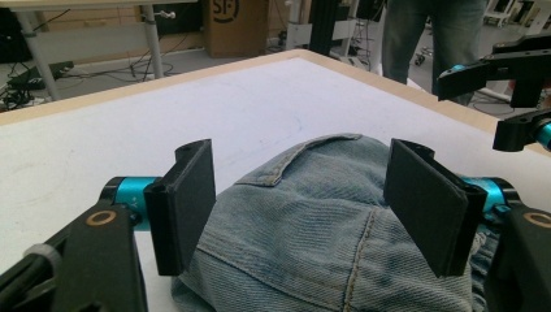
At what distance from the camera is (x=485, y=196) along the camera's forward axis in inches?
2.69

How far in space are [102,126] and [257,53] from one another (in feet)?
8.289

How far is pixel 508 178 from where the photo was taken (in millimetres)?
306

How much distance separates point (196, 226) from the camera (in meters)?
0.089

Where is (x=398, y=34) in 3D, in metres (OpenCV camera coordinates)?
(0.596, -0.590, 1.363)

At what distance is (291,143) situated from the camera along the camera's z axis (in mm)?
323

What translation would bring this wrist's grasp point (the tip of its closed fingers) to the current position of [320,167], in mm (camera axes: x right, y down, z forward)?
(19, 0, 69)

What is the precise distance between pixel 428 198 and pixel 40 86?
2258 millimetres

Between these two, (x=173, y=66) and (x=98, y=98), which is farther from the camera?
(x=173, y=66)

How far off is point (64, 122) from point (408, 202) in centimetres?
36.5

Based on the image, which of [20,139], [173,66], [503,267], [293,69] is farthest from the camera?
[173,66]

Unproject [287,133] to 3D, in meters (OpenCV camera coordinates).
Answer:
(0.014, -0.027, 0.340)

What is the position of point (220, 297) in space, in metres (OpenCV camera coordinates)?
(-0.029, 0.073, 0.146)

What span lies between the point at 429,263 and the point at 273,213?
0.087 meters

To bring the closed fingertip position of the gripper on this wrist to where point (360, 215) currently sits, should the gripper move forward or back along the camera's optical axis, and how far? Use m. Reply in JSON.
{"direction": "forward", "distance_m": 0.031}

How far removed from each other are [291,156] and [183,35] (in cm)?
270.1

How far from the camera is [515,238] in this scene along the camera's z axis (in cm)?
6.1

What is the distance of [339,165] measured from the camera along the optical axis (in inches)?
7.22

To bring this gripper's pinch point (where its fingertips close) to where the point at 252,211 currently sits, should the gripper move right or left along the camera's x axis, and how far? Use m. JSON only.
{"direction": "left", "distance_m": 0.023}

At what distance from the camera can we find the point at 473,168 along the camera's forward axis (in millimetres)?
317

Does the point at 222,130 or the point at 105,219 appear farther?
the point at 222,130

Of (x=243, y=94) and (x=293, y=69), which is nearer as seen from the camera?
(x=243, y=94)

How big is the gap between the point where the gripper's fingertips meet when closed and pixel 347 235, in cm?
4.6

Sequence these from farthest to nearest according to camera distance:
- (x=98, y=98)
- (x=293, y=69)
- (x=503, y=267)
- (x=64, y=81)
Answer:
1. (x=64, y=81)
2. (x=293, y=69)
3. (x=98, y=98)
4. (x=503, y=267)

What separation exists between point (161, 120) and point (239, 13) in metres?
2.384

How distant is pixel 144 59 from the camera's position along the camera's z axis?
2308 millimetres

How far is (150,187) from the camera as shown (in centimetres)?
7.5
